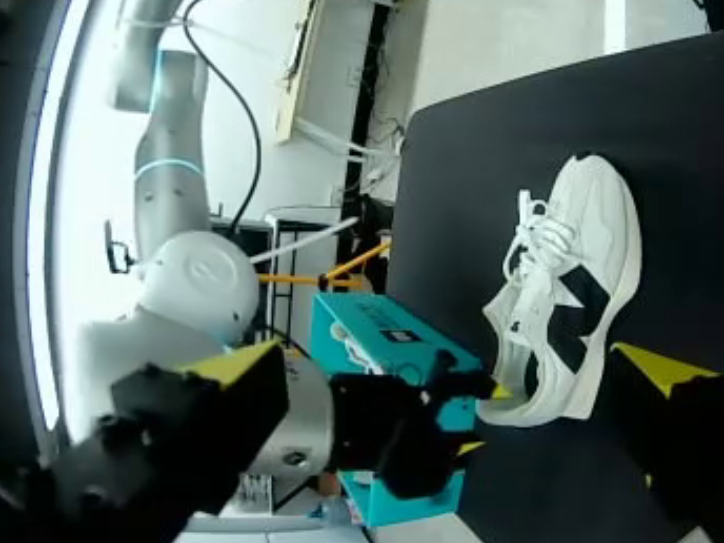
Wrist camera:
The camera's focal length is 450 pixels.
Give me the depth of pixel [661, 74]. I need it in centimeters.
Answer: 33.0 centimeters from the camera.
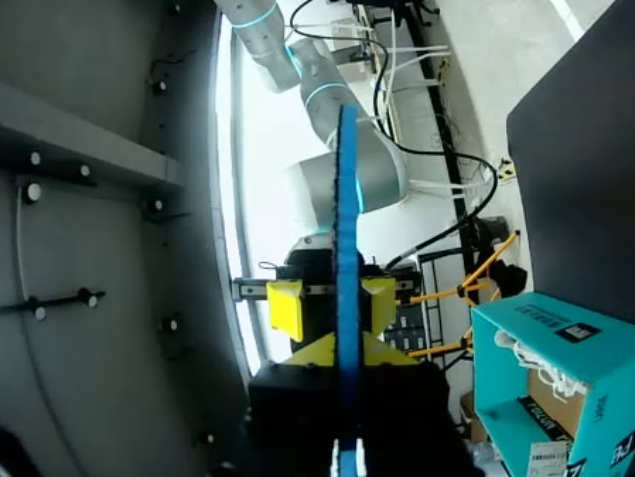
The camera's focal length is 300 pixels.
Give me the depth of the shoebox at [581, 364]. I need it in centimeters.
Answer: 20.8 centimeters from the camera.
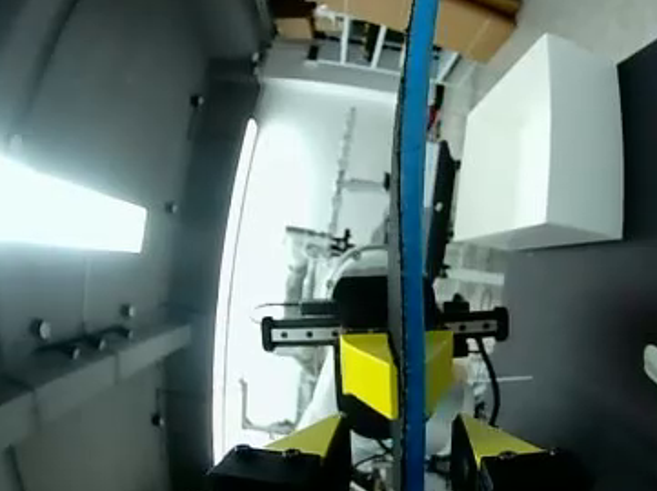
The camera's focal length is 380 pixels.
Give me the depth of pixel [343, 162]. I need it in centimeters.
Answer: 423.2 centimeters from the camera.
